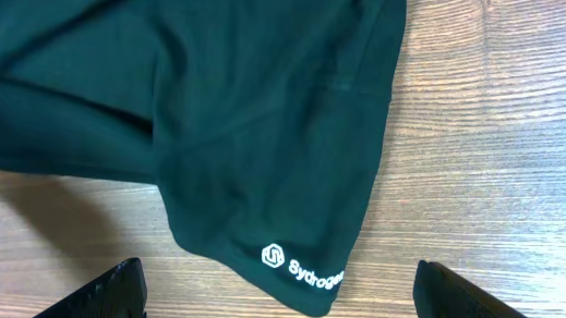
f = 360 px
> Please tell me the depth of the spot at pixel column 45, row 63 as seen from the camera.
0.306 m
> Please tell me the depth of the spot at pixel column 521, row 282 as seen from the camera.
0.230 m
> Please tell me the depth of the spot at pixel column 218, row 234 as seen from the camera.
0.286 m
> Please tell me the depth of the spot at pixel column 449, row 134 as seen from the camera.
0.223 m
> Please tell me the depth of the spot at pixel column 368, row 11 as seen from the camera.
0.218 m
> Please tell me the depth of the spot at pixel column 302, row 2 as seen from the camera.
0.231 m
